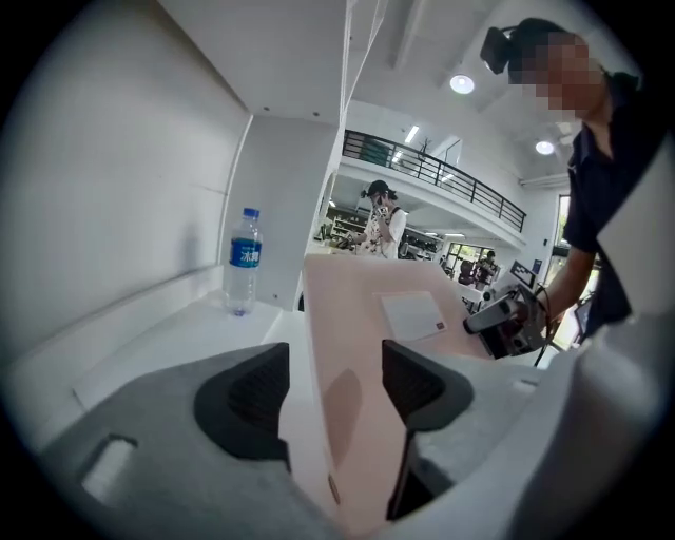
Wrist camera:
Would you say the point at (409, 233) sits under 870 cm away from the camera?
Yes.
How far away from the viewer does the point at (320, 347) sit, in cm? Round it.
13 cm.
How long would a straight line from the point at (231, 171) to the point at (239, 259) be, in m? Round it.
0.26 m.
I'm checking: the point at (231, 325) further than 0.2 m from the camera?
Yes.
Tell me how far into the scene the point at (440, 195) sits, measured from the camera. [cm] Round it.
368 cm.
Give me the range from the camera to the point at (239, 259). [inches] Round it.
11 in.
